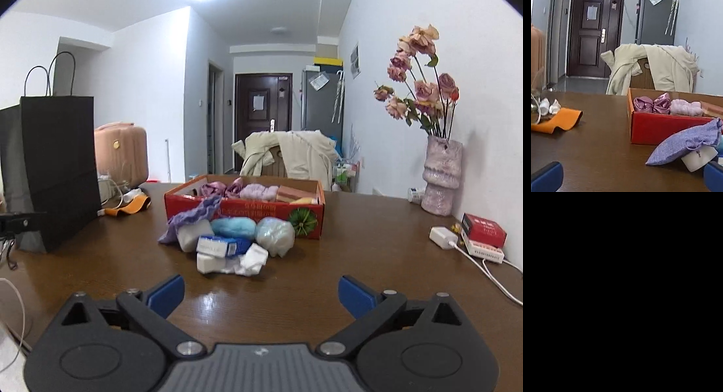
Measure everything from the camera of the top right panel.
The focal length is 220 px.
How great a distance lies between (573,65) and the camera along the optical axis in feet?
15.806

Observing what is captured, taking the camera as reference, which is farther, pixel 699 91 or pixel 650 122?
pixel 699 91

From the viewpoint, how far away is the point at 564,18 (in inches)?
166.56

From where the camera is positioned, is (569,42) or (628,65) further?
(569,42)

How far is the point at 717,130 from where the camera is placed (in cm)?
34.3

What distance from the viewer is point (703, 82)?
6.566 feet

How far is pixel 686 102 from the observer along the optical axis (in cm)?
63.5

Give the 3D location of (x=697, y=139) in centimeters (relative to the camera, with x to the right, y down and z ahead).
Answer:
(11.2, 6.8, 33.6)

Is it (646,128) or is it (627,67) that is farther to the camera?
(627,67)

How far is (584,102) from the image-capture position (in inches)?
27.72

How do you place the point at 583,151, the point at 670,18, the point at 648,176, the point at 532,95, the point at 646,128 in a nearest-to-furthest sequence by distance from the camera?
the point at 648,176 < the point at 583,151 < the point at 646,128 < the point at 532,95 < the point at 670,18

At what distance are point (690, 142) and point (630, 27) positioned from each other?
459.1 centimetres

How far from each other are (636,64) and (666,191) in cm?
106.3

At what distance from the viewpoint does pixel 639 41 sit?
3169 mm

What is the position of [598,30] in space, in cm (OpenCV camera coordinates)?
(-62.5, -144.5, 469.3)

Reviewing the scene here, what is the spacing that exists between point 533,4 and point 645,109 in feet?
8.629

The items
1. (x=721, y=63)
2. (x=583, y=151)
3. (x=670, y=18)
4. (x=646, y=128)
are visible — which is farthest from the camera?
(x=670, y=18)

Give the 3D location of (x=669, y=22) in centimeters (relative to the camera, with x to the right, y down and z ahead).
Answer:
(61.1, -108.1, 306.6)

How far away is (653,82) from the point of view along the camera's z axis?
52.04 inches

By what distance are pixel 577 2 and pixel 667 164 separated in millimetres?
4814

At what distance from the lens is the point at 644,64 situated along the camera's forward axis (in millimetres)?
1330

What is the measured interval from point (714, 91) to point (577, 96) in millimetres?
1351

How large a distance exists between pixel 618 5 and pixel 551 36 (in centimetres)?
165.1
